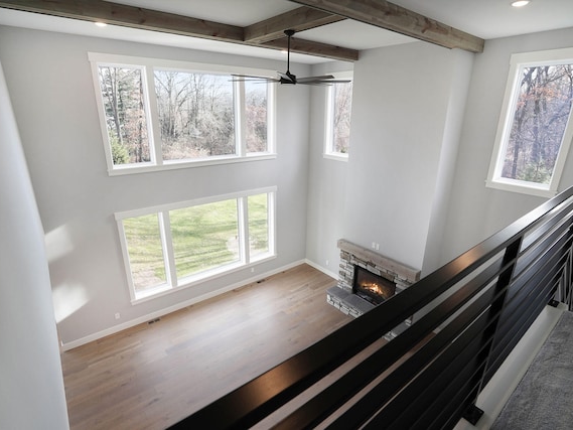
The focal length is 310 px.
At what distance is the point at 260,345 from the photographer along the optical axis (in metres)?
5.42

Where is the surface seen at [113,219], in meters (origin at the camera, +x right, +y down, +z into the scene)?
(-2.82, 0.06, 5.12)

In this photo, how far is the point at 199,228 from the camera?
6.31m

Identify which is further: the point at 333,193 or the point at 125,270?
the point at 333,193

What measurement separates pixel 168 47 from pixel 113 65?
2.92ft

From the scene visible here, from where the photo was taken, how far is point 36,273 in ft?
9.93

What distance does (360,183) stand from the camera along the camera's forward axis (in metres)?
5.80

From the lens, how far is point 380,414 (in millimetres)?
812

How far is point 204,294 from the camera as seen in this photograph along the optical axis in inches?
260

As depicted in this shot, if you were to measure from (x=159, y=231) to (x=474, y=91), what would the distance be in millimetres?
5639

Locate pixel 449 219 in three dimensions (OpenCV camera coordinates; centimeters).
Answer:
(272, 7, 514)

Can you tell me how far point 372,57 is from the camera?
5135 millimetres

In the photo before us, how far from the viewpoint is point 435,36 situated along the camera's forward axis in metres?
3.48

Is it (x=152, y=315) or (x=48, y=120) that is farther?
(x=152, y=315)

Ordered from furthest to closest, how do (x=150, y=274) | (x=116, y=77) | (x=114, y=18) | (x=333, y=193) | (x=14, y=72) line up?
1. (x=333, y=193)
2. (x=150, y=274)
3. (x=116, y=77)
4. (x=14, y=72)
5. (x=114, y=18)

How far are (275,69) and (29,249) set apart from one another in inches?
204

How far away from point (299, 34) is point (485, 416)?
4.52m

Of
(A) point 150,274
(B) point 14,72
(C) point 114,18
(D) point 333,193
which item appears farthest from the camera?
(D) point 333,193

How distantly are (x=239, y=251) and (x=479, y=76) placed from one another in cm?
542

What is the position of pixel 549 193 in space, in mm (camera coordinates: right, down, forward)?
(3480, -281, 4065)

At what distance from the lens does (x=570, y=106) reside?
12.6 ft

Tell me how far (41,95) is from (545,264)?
18.5ft

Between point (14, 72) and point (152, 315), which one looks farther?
point (152, 315)
